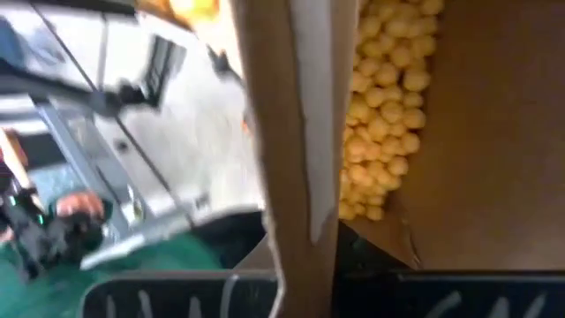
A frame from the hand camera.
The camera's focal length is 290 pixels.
distance from camera to point (345, 230)? Roughly is fine.
8 centimetres.
How far into the scene is point (137, 305), counting from the camera? Roughly is fine.
4 centimetres.
So how far away from us is point (119, 295) in this picture? Roughly is fine.
4 centimetres.
What distance separates point (235, 285) from the camera? Roughly is fine.
4 centimetres.
what is distance of point (352, 259) to the camera
Roughly is fine.
6 centimetres.
